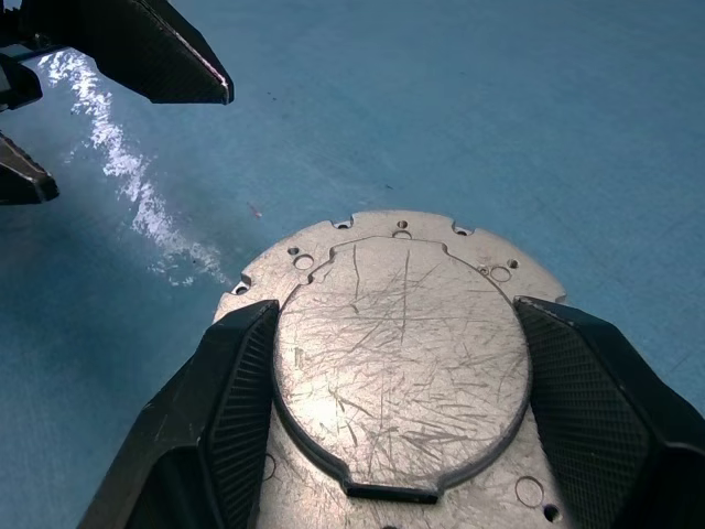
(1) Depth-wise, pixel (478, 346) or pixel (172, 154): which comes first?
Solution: pixel (478, 346)
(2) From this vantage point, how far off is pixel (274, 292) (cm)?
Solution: ~10.7 centimeters
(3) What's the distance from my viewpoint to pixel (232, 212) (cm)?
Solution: ~18.6 centimeters
